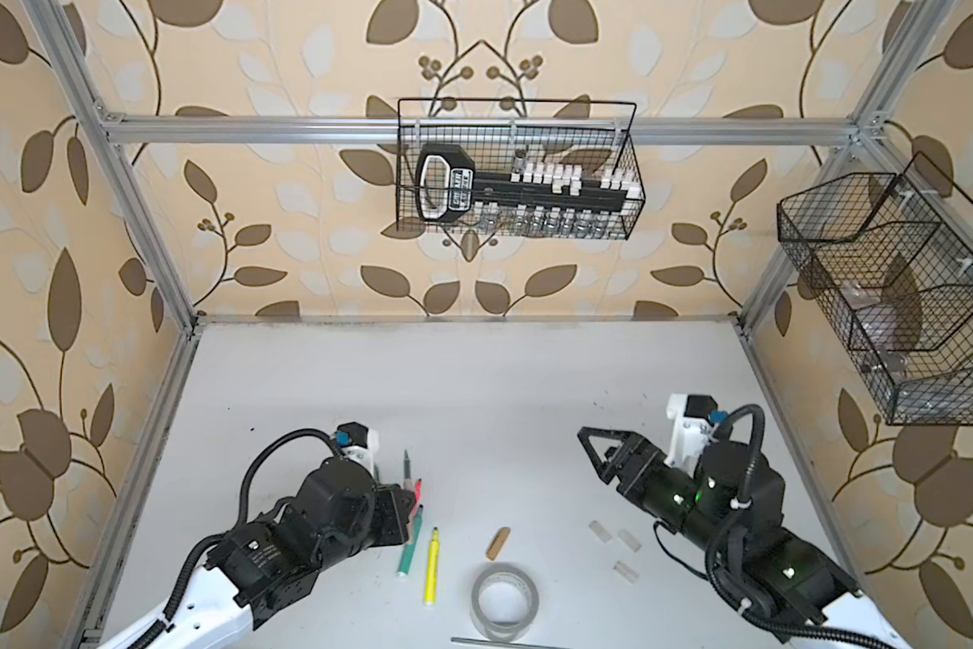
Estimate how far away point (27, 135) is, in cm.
79.6
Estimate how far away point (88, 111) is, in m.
0.898
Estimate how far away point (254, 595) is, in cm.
51.0
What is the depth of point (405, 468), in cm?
78.7
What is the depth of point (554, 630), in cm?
84.4
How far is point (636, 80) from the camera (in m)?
0.884
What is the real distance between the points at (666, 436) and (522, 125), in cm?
54.0
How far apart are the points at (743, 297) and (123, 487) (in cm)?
125.5
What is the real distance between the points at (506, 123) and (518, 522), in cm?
62.9
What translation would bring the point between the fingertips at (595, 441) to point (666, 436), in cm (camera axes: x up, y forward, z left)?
1.5, -8.3, -5.5
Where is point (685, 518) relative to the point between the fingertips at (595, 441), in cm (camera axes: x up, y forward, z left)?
-6.5, -13.3, -5.5
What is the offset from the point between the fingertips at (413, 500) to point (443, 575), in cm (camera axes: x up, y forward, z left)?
-13.6, 11.4, -4.1
